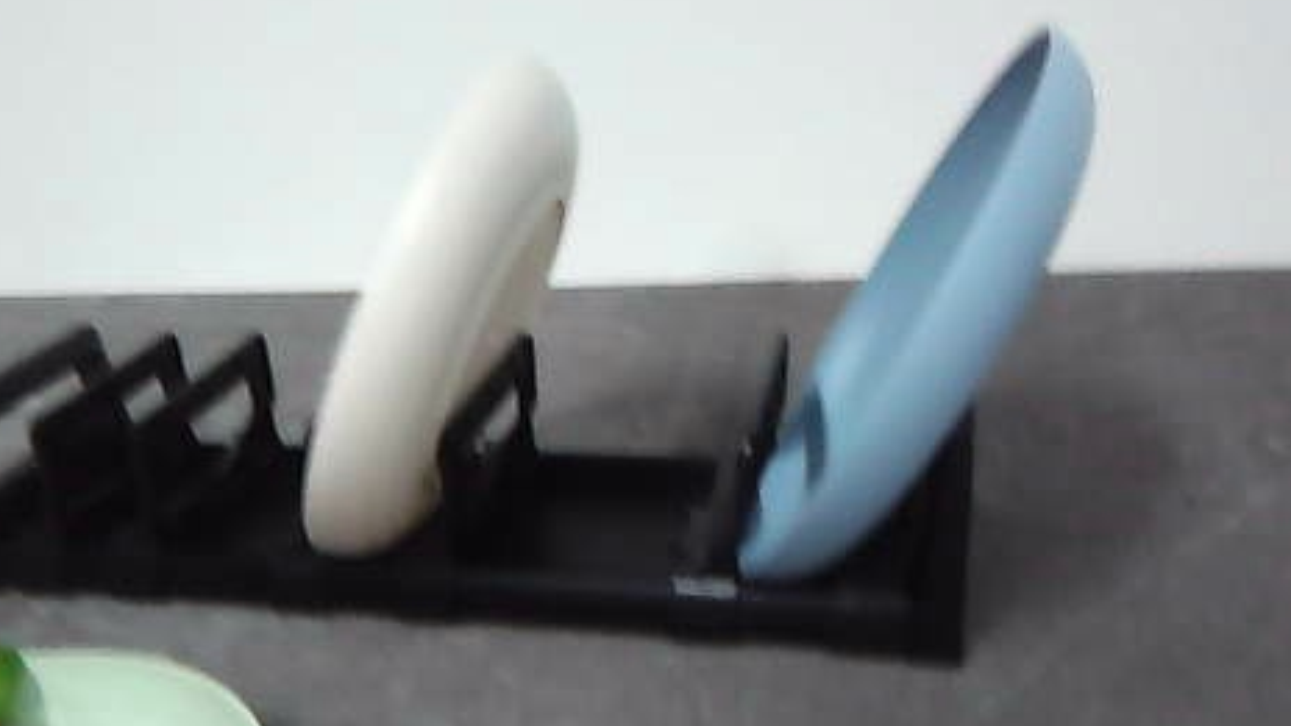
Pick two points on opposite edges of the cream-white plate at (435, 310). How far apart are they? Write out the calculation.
Real size ≈ 17.8 cm
Edges: (323, 548), (558, 78)
Size in pixels = √((558 - 323)² + (548 - 78)²) = 525 px
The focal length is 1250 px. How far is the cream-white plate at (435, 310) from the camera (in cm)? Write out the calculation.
Distance = focal length × real size / size in pixels = 1250 × 17.8 / 525 = 42.4 cm
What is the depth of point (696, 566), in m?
0.438
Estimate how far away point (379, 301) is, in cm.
37.7
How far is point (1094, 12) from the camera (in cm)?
66.3
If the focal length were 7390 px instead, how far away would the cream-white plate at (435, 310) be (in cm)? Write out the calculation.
Distance = focal length × real size / size in pixels = 7390 × 17.8 / 525 = 250.6 cm
